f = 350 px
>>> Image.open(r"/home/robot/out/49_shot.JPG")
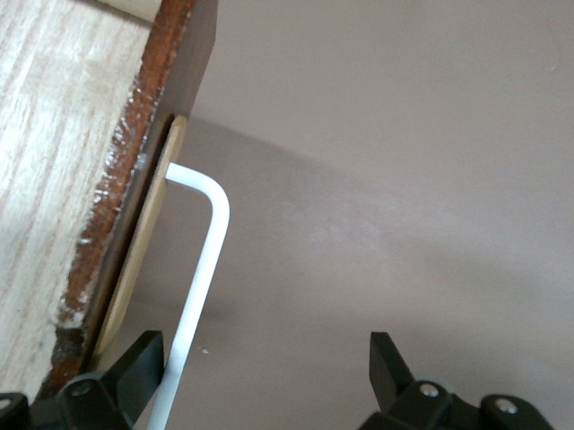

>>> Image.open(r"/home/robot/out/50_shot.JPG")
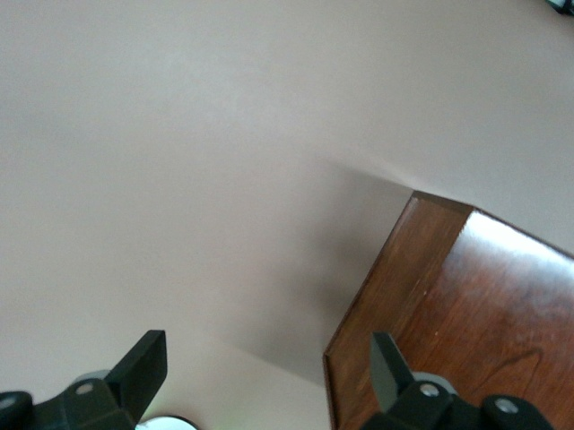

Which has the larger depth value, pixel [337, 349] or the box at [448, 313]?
Comparing the box at [448, 313] and pixel [337, 349], the more distant object is pixel [337, 349].
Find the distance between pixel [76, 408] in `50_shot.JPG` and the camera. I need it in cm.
Pixel [76, 408] in `50_shot.JPG` lies at roughly 9.5 cm from the camera.
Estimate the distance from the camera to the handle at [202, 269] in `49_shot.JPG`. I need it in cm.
The distance from the camera to the handle at [202, 269] in `49_shot.JPG` is 13.8 cm.
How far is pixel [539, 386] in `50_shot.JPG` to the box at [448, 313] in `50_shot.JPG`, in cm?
The Euclidean distance from pixel [539, 386] in `50_shot.JPG` to the box at [448, 313] in `50_shot.JPG` measures 15.0 cm.
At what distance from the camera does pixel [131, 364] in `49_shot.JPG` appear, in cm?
The camera sees pixel [131, 364] in `49_shot.JPG` at a depth of 12.0 cm.
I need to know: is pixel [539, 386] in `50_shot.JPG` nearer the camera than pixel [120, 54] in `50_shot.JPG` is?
yes
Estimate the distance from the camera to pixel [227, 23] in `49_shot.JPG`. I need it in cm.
The camera sees pixel [227, 23] in `49_shot.JPG` at a depth of 30.8 cm.
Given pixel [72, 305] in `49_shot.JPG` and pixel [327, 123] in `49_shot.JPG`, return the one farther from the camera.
From the camera's viewpoint, the farther of pixel [72, 305] in `49_shot.JPG` and pixel [327, 123] in `49_shot.JPG` is pixel [327, 123] in `49_shot.JPG`.
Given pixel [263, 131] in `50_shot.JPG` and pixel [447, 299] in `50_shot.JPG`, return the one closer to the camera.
Between pixel [447, 299] in `50_shot.JPG` and pixel [263, 131] in `50_shot.JPG`, the nearer to the camera turns out to be pixel [447, 299] in `50_shot.JPG`.
